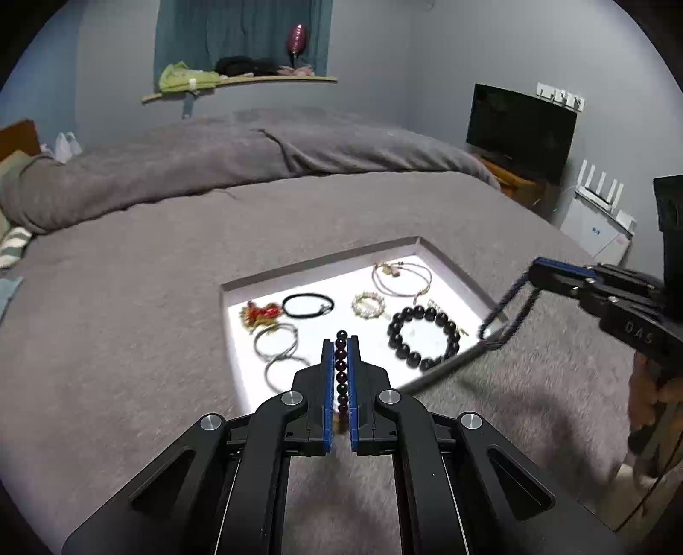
The distance from the camera to the surface at 327,356 comes out to 10.6 centimetres.
The distance from the camera to the surface at 395,308 is 31.5 centimetres.
The surface at 376,276 is at a depth of 35.7 centimetres.
Looking through the camera, the surface at 291,468 is about 17.3 centimetres away.
distance from the surface at 261,179 to the surface at 376,276 is roughly 44.2 centimetres
Of the two, the surface at 261,179 and the surface at 404,489, the farther is the surface at 261,179.
The range from the camera to the surface at 379,100 is 203.6 centimetres.
